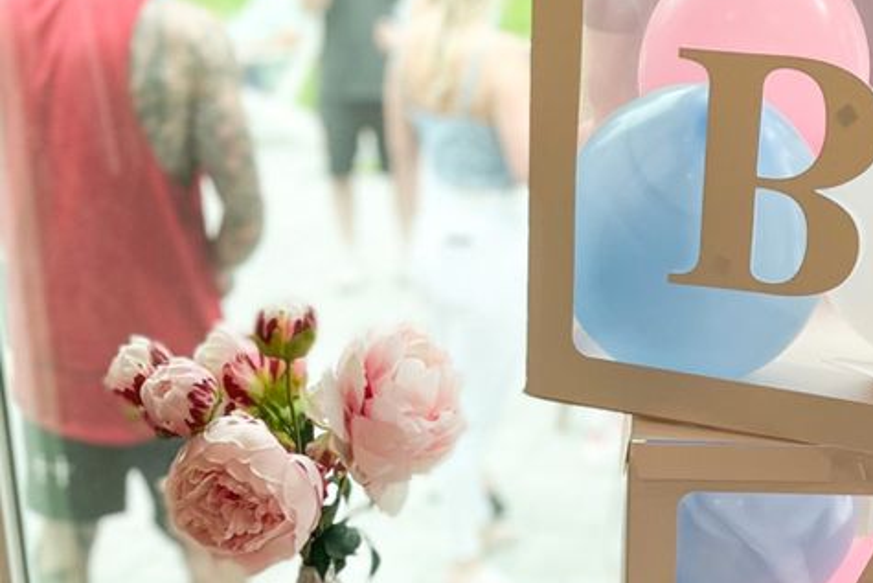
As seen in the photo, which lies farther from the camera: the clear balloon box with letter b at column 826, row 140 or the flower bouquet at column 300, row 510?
Looks like the flower bouquet.

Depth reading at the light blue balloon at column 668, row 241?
1.77 m from the camera.

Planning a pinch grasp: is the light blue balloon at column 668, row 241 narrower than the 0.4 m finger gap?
yes

